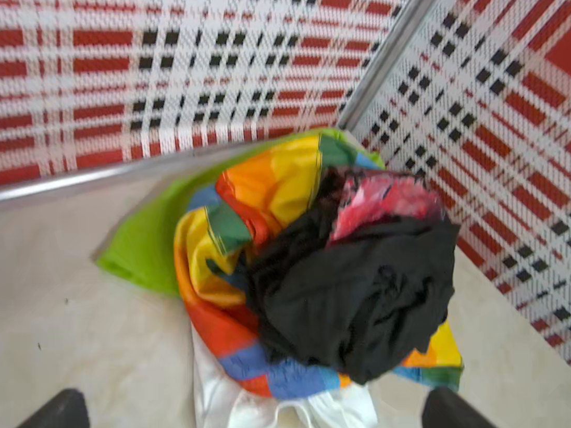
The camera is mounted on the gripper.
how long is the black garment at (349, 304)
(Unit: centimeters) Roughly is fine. 19 centimeters
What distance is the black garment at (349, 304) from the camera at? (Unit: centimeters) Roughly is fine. 28 centimeters
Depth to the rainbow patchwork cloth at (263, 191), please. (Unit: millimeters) 412 millimeters
